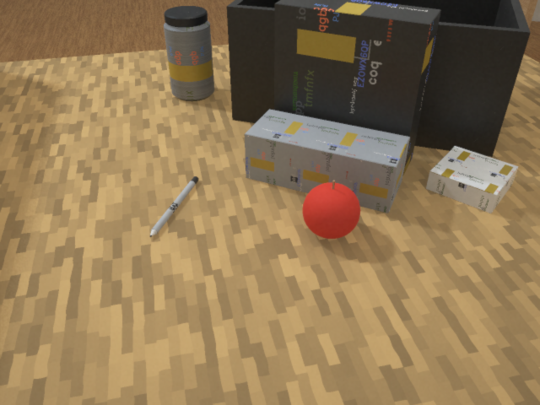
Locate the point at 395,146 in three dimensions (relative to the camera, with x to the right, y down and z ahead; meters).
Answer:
(0.146, -0.065, 0.583)

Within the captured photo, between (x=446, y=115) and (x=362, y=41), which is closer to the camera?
(x=362, y=41)

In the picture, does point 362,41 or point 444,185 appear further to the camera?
point 444,185

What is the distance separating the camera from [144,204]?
1.972 ft

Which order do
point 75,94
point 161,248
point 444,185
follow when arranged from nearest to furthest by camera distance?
point 161,248
point 444,185
point 75,94

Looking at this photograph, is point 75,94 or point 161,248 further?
point 75,94

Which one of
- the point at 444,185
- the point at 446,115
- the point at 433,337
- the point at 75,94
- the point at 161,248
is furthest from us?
the point at 75,94

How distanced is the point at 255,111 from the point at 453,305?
416mm

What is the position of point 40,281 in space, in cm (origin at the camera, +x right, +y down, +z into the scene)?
(-22.8, 7.9, 49.9)

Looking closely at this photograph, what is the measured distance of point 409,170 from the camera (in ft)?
2.166

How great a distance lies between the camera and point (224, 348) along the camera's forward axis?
43.4cm

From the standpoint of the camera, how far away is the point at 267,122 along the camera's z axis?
630 millimetres

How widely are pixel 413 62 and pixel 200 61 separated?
36.4 cm

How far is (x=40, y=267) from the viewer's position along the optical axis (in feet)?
1.690

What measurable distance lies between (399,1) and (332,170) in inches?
16.55

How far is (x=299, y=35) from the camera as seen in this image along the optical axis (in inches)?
23.53

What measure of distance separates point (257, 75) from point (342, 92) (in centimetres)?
15.9

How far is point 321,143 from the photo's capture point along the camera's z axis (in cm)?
58.9

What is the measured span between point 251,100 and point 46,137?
305mm

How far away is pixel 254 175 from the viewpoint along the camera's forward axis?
0.638m

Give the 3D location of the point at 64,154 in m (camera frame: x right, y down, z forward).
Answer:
(-0.284, -0.066, 0.694)

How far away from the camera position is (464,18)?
827 millimetres

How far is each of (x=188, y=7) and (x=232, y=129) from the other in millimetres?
215
